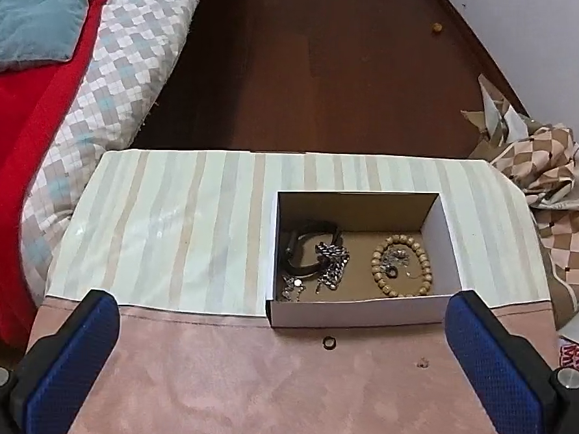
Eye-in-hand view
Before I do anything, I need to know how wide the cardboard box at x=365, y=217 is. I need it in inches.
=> about 7 inches
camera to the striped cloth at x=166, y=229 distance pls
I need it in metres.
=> about 0.45 metres
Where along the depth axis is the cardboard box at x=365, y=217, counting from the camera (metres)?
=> about 0.43 metres
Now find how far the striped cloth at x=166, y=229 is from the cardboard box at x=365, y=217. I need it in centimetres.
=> about 23 centimetres
